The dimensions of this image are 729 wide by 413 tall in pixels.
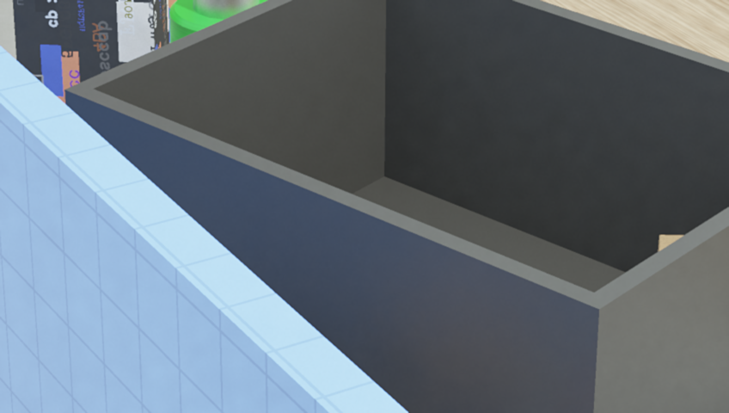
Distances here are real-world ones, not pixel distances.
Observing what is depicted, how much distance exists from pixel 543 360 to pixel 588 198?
34.7 cm

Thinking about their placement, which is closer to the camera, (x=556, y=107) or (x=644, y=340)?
(x=644, y=340)

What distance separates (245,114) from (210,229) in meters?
0.182

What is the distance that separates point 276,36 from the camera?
165.1 centimetres

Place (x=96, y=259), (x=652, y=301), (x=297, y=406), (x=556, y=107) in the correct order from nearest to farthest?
1. (x=297, y=406)
2. (x=96, y=259)
3. (x=652, y=301)
4. (x=556, y=107)

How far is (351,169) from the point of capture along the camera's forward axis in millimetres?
1762

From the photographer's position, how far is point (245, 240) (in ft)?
4.818

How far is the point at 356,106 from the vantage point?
174.3 centimetres

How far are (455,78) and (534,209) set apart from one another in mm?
104

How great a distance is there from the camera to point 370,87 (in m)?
1.748

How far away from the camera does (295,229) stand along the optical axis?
1.436 m

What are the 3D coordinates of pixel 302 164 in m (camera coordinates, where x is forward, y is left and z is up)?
(1.716, 0.042, 0.028)

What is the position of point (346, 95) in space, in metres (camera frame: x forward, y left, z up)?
(1.730, 0.012, 0.076)

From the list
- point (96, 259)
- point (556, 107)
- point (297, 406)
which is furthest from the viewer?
point (556, 107)

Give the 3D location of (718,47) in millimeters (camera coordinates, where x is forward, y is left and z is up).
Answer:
(3541, -497, 223)

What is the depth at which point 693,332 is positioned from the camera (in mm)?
1389

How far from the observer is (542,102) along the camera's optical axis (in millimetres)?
1669

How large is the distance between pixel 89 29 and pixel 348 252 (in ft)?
1.407

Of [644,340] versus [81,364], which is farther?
[644,340]

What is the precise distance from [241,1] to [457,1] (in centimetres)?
31.2

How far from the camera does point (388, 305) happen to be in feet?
4.615

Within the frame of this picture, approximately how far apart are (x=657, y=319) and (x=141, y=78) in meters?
0.389

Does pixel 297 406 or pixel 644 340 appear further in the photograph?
pixel 644 340
